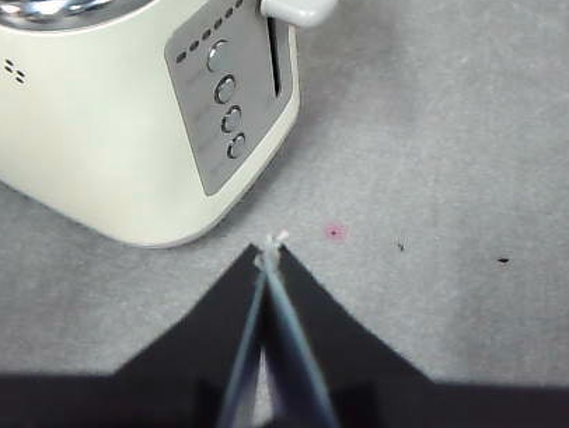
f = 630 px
As viewed from the wrist camera, by how much is the toaster above or below the gripper's line? Roughly is fine.

34 mm up

how far ahead along the gripper direction is the button at (224, 90)
Roughly is fine.

155 mm

In this wrist-cam shot, is the button at (224, 90) on the left or the right side of the fingers?

left

Tell me whether the jaws would still fall short of the toaster once pushed 200 mm along their axis.

no

What's the horizontal offset of the toaster from the tool tip in this view? Roughly is fine.

65 mm left

